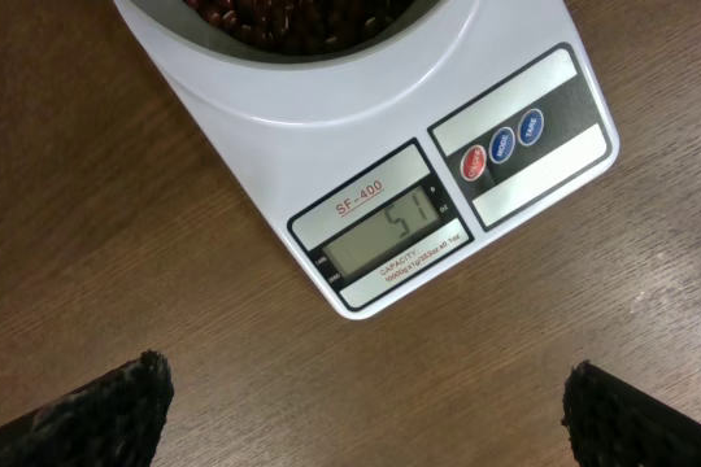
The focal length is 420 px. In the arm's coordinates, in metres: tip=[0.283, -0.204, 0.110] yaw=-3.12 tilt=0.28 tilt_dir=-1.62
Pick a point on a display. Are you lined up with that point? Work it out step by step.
Display: at (384, 232)
Where the gripper would land: (369, 267)
Offset right in the image ≈ 0.006 m
Offset up in the image ≈ 0.016 m
Image right, in the arm's axes = (cos(yaw), sin(yaw)) = (cos(-3.12), sin(-3.12)) = (-1.000, -0.022)
Image up, in the arm's axes = (-sin(yaw), cos(yaw)) = (0.022, -1.000)
Move = offset right × image right + offset up × image up = 0.006 × (-1.000, -0.022) + 0.016 × (0.022, -1.000) = (-0.006, -0.016) m
New position = tip + move = (0.283, -0.204) + (-0.006, -0.016) = (0.277, -0.220) m
Length of the move = √((-0.006)² + (-0.016)²) = 0.017 m
Lined up (within 0.02 m)? 0.017 < 0.02, so yes
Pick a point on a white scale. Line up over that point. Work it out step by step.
White scale: at (403, 144)
Where the gripper would land: (369, 267)
Offset right in the image ≈ 0.013 m
Offset up in the image ≈ 0.056 m
Image right, in the arm's axes = (cos(yaw), sin(yaw)) = (cos(-3.12), sin(-3.12)) = (-1.000, -0.022)
Image up, in the arm's axes = (-sin(yaw), cos(yaw)) = (0.022, -1.000)
Move = offset right × image right + offset up × image up = 0.013 × (-1.000, -0.022) + 0.056 × (0.022, -1.000) = (-0.012, -0.056) m
New position = tip + move = (0.283, -0.204) + (-0.012, -0.056) = (0.271, -0.260) m
Length of the move = √((-0.012)² + (-0.056)²) = 0.057 m
Lined up before the move (within 0.02 m)? 0.057 ≥ 0.02, so no
